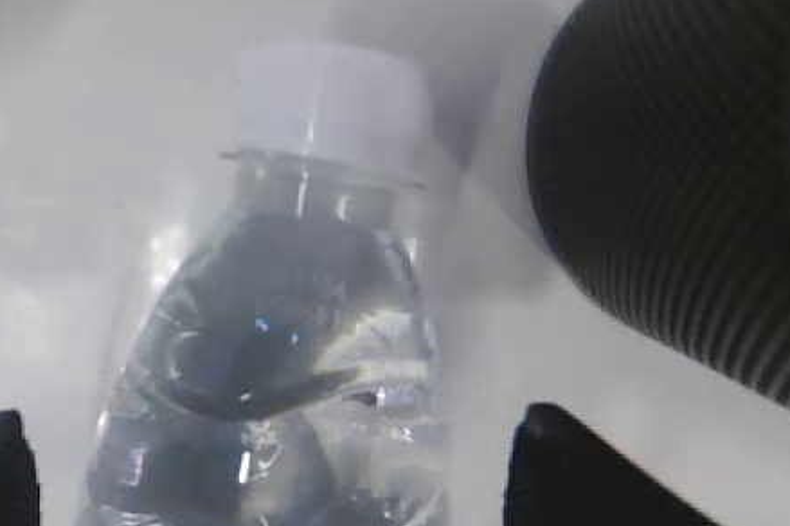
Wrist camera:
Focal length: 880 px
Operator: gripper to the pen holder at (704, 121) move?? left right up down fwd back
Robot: Right by 1.8 in / up by 1.9 in / back by 0.5 in.
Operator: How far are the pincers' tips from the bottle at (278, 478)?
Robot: 0.3 in.
